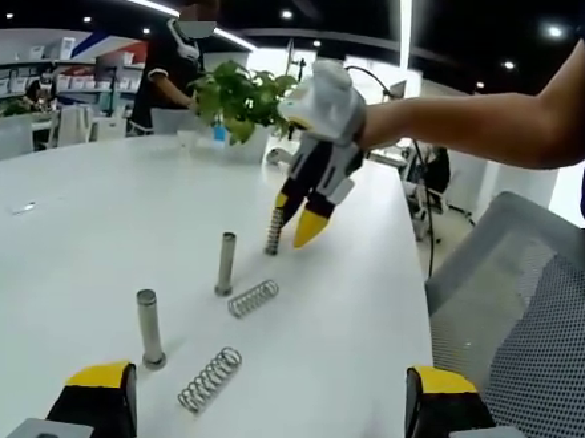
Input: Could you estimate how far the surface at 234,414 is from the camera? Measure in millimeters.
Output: 134
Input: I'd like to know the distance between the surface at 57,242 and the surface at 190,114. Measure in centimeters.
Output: 117.5
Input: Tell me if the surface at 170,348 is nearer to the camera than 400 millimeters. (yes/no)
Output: Yes
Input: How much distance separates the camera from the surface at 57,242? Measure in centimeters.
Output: 24.9
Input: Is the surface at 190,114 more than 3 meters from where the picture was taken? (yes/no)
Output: No
